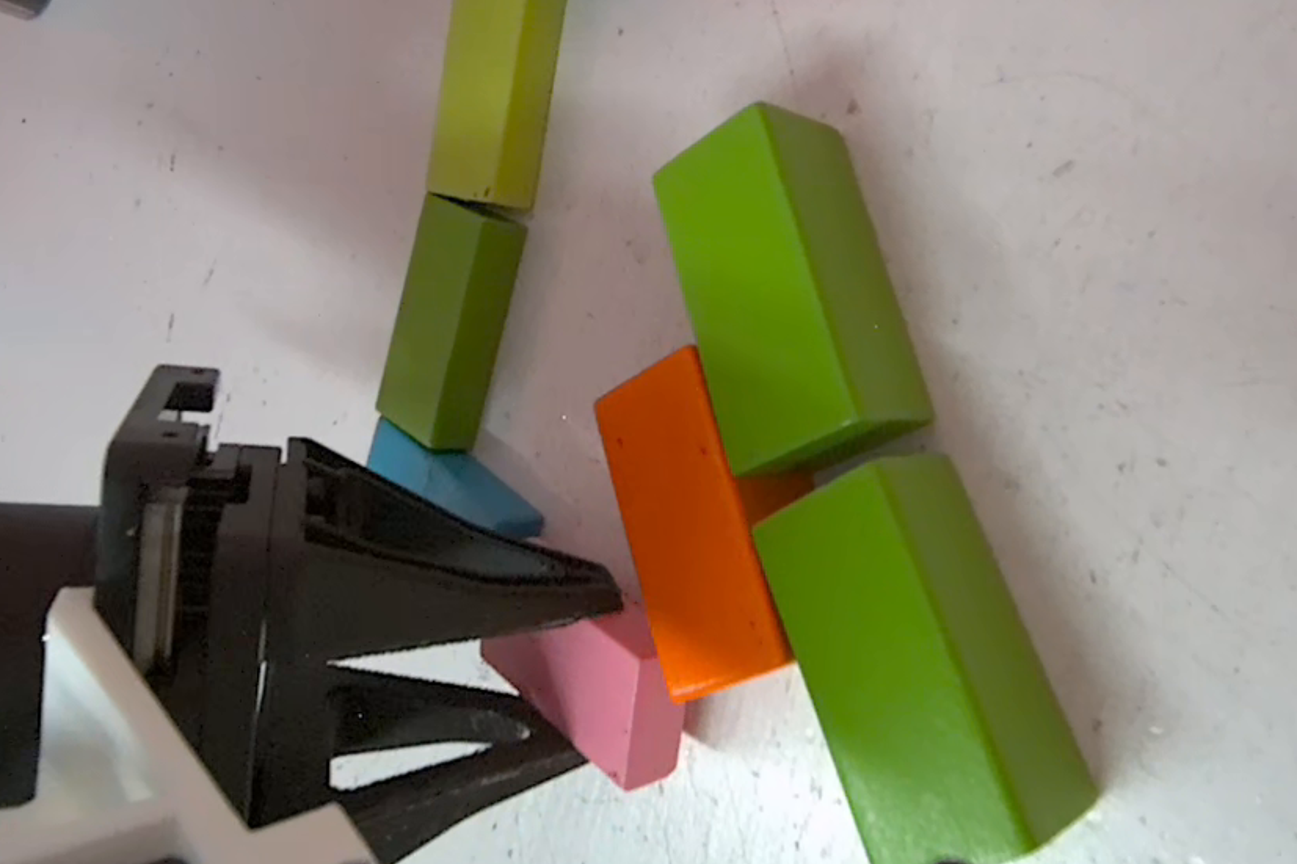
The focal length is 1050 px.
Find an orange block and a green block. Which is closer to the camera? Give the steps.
Orange block: at (684, 508), depth ≈ 20.7 cm
Green block: at (904, 626), depth ≈ 17.4 cm
Comparison: 17.4 < 20.7
Closer: green block
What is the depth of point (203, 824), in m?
0.14
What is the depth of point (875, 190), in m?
0.21
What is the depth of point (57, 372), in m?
0.50
